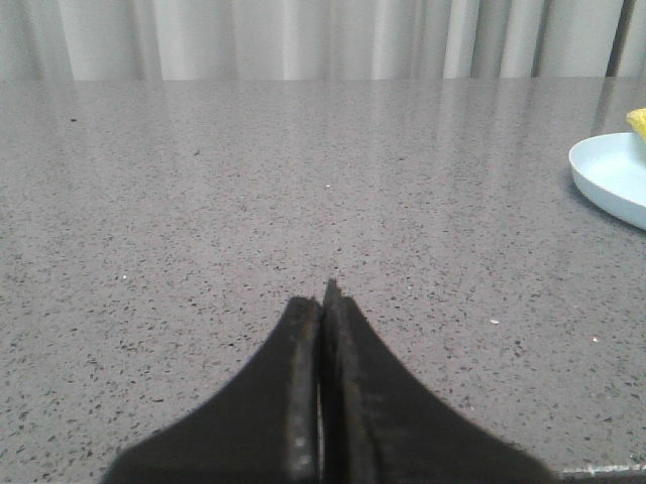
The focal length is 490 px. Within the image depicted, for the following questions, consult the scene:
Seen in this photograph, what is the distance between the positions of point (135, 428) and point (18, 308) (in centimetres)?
10.7

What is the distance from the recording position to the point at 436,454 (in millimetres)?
61

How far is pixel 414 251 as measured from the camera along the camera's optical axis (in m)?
0.291

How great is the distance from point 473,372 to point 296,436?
160mm

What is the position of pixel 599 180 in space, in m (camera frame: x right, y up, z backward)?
(0.207, 0.029, -0.375)

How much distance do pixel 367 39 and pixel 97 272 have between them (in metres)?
0.562

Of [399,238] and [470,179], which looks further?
[470,179]

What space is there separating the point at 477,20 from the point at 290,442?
75.2 centimetres

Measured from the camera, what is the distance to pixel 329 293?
0.124m

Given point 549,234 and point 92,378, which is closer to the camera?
point 92,378

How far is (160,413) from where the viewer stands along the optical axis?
187 mm

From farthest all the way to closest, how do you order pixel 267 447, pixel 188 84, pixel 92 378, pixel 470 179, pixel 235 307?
pixel 188 84 → pixel 470 179 → pixel 235 307 → pixel 92 378 → pixel 267 447

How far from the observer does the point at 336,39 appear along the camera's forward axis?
71.3cm

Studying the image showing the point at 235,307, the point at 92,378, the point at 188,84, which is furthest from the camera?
the point at 188,84

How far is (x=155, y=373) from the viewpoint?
0.672 feet

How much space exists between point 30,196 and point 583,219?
384 mm

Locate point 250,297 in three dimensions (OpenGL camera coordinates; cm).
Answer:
(-3.7, -4.0, -25.0)

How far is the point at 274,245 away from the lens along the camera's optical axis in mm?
297

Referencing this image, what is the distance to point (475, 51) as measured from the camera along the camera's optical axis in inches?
28.82

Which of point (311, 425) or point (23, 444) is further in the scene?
point (23, 444)

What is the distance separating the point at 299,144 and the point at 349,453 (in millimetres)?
406

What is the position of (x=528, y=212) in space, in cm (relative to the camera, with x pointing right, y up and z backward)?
(13.8, 0.5, -33.7)

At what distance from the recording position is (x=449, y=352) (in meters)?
0.216
